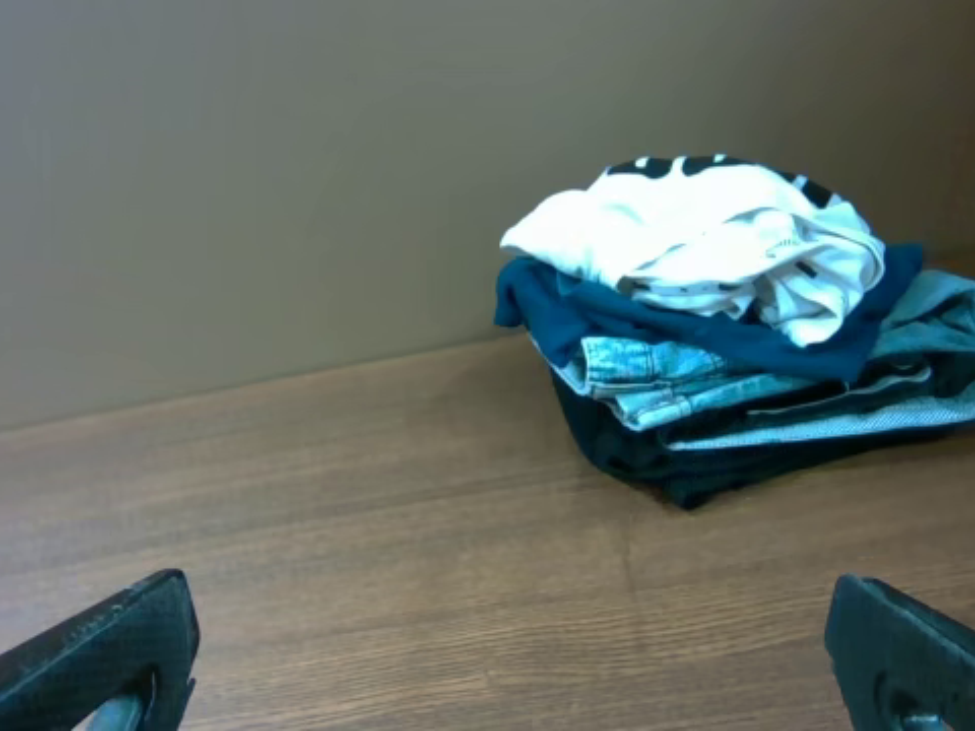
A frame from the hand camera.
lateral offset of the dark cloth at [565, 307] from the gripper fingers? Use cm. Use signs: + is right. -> 2.3
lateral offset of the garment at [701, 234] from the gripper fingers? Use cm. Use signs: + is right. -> 10.6
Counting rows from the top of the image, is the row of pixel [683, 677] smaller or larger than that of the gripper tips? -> larger
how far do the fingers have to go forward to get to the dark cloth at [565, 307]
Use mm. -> 328
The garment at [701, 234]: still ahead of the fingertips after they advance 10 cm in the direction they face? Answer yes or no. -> yes
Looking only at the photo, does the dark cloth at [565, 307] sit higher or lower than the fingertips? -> higher
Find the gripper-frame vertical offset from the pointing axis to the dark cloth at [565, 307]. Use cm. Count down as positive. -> 7.2
